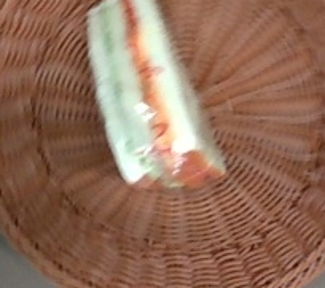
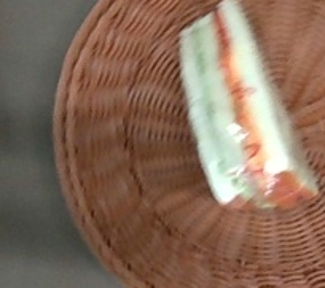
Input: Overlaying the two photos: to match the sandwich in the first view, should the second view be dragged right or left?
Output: left
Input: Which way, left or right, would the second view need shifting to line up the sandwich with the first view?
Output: left
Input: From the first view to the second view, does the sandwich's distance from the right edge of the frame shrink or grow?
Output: shrink
